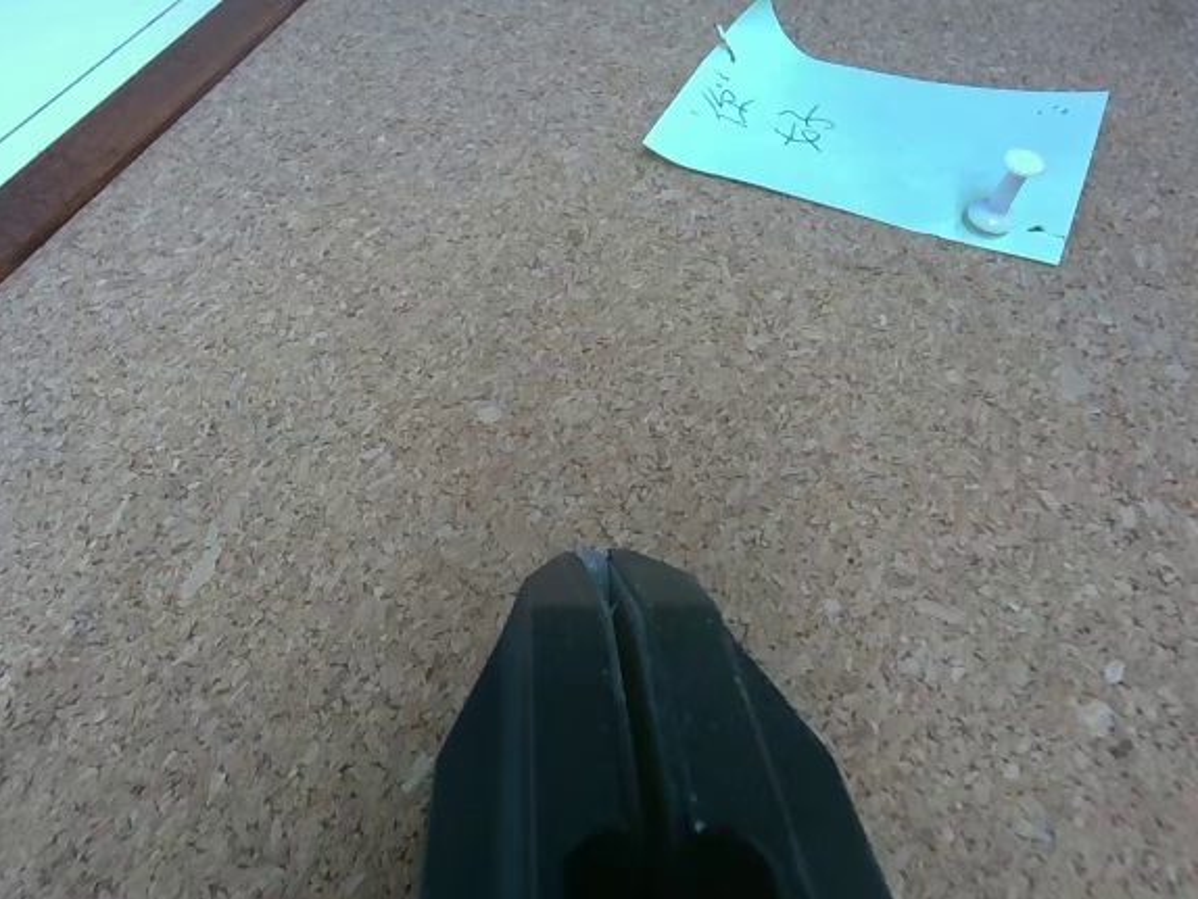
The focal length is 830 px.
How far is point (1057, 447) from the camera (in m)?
0.115
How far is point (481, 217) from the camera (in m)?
0.150
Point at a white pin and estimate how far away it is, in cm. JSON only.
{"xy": [986, 213], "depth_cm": 14.1}
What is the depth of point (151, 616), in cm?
10.6
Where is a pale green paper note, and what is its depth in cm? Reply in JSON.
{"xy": [898, 151], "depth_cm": 15.6}
